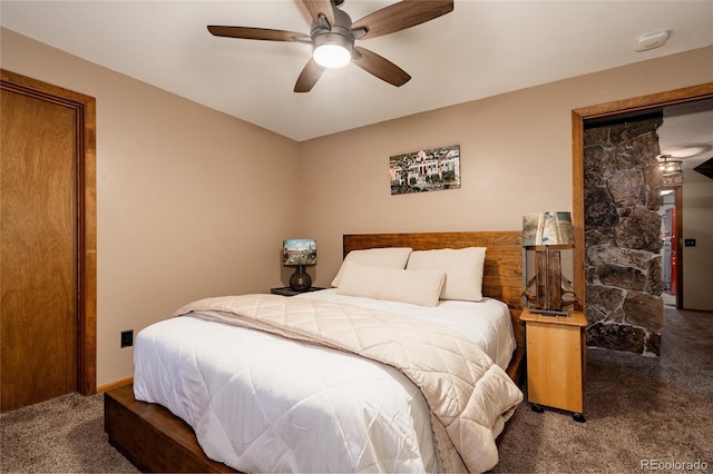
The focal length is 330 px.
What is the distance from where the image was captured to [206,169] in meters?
3.19

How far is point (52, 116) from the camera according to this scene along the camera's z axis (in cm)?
233

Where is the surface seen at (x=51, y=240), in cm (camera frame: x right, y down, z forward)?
(-213, 3, 232)

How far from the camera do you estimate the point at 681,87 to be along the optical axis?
2340mm

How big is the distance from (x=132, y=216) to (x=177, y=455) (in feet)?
6.46

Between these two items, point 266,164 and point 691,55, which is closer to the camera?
point 691,55

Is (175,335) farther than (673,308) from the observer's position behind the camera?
No

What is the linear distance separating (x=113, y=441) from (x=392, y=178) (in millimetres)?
2954

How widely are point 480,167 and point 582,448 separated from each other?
7.16ft

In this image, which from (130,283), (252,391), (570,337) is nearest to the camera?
(252,391)

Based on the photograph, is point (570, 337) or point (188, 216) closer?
point (570, 337)

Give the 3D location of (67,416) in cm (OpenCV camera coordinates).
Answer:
(-183, 114, 210)

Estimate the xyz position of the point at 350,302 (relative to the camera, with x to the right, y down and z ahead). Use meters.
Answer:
(-0.05, 0.49, 2.49)

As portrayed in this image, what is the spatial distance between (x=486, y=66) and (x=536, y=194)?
1110 mm

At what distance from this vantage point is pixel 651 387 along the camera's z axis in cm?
247

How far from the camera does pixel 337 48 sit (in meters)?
1.74

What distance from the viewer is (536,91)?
281 cm

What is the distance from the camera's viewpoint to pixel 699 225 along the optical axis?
5.14 metres

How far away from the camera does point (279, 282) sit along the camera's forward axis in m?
3.96

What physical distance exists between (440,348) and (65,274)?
2653 millimetres

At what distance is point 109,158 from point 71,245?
694 mm

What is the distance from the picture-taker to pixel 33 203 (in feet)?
7.36

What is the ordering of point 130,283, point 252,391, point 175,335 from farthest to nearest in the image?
point 130,283 → point 175,335 → point 252,391
